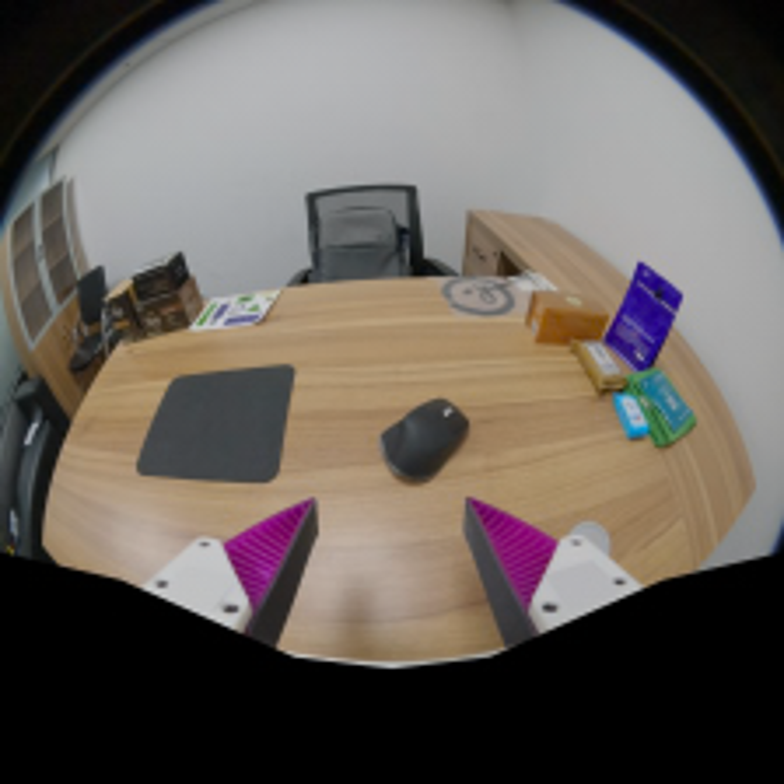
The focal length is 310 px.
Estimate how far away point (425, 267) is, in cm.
112.8
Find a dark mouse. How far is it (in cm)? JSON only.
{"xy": [414, 446], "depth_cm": 32.9}
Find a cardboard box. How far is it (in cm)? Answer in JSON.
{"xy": [554, 316], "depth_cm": 47.1}
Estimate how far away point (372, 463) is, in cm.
35.7
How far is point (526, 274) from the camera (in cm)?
69.2
